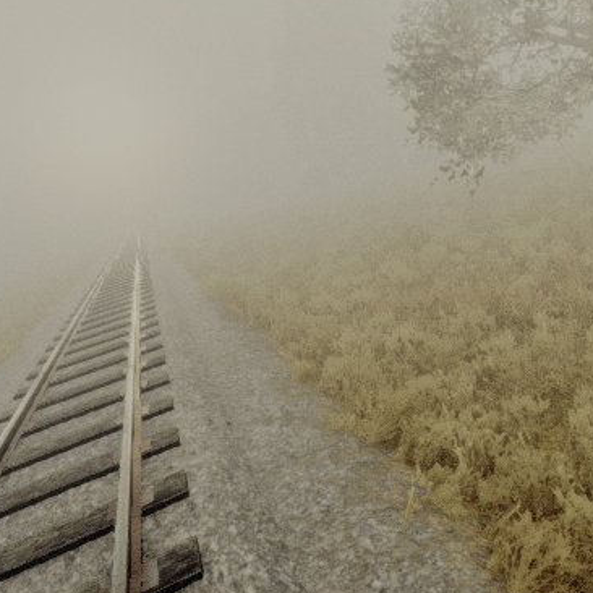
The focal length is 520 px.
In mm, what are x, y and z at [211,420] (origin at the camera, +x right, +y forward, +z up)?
(-960, 6106, -1443)

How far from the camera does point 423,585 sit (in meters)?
3.10

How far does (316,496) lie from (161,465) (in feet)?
5.95

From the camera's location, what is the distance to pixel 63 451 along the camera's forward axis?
6.33 meters

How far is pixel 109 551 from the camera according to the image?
415cm

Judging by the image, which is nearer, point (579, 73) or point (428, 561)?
point (428, 561)

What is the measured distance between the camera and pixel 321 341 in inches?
330

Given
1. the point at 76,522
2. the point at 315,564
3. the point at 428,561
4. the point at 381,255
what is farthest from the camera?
the point at 381,255

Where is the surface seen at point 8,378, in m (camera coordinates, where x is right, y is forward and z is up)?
(-6.00, 11.50, -1.74)

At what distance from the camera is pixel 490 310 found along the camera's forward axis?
24.9ft

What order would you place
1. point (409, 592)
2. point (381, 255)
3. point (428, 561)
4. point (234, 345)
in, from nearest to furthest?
point (409, 592) → point (428, 561) → point (234, 345) → point (381, 255)

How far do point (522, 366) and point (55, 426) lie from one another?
20.1ft

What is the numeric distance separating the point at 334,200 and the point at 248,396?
31.0m

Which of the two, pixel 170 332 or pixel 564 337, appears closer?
pixel 564 337

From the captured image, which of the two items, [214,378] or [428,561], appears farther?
[214,378]

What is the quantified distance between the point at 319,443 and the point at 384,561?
5.94 ft

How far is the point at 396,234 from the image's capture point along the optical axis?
55.9ft

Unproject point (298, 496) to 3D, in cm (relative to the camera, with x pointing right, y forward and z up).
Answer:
(4, 433, -168)

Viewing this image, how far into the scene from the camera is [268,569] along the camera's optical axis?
3498mm

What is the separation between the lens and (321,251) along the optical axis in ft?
52.4

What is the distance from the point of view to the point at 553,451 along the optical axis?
15.4 feet
